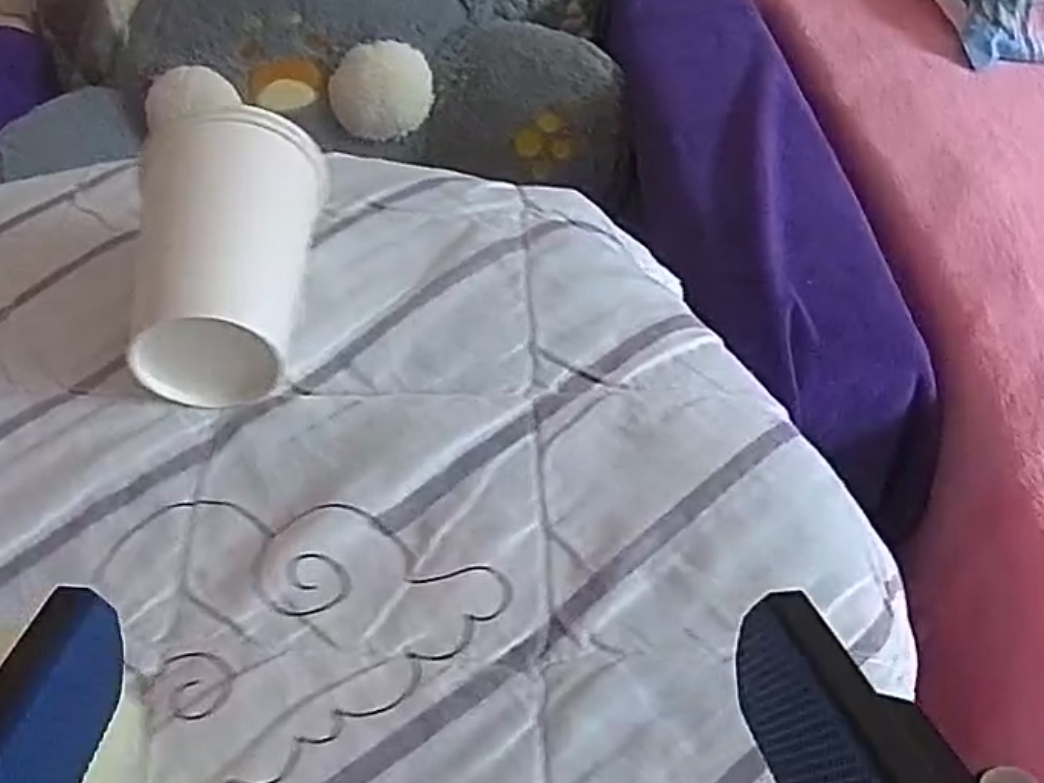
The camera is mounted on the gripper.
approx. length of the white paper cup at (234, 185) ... 0.11 meters
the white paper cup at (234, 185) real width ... 0.06 meters
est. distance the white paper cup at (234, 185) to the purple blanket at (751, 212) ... 0.39 meters
